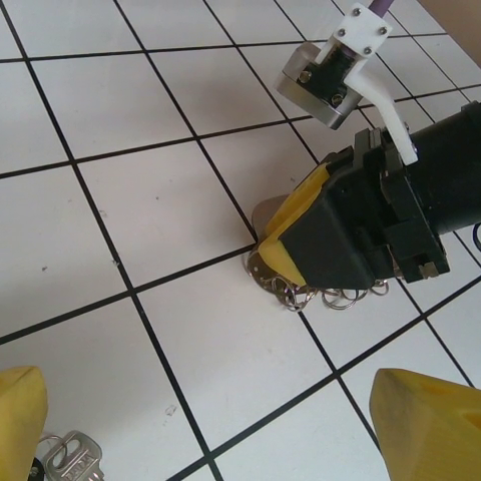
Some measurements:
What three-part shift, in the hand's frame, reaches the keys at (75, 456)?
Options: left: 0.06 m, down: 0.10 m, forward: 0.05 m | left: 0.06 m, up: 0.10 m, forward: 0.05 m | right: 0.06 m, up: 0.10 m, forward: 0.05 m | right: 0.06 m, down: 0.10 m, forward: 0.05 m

left: 0.06 m, down: 0.10 m, forward: 0.05 m

